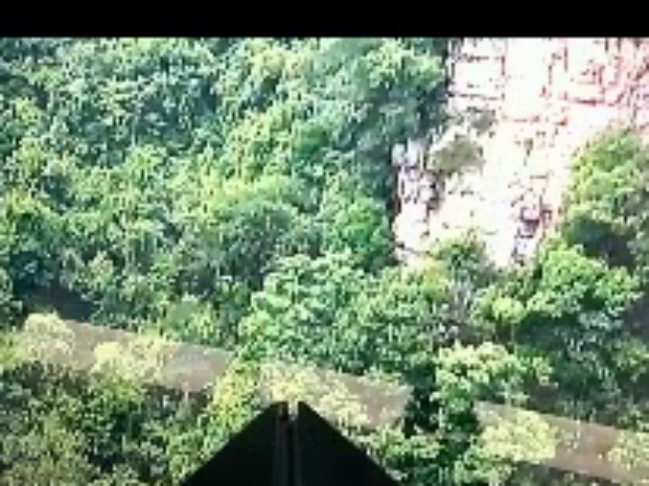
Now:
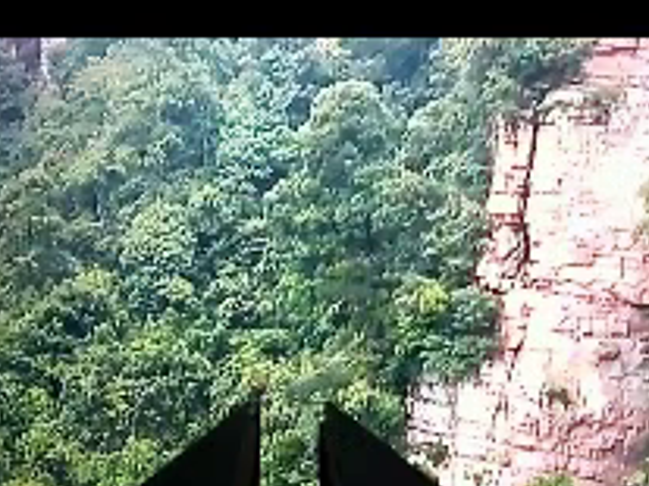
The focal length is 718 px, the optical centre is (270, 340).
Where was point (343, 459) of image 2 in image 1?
on the gripper
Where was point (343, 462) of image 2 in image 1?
on the gripper
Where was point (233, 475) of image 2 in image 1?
on the gripper
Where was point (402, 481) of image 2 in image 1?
on the gripper
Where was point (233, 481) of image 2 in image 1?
on the gripper
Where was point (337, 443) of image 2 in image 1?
on the gripper
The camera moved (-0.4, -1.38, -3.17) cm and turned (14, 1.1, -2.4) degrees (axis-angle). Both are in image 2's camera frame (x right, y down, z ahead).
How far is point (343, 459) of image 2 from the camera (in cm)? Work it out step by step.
In image 1: it moves with the camera, so can't triangulate
Depth by eye ≈ 13.4 cm
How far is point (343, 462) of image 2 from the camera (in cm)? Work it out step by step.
In image 1: it moves with the camera, so can't triangulate
Depth by eye ≈ 13.3 cm
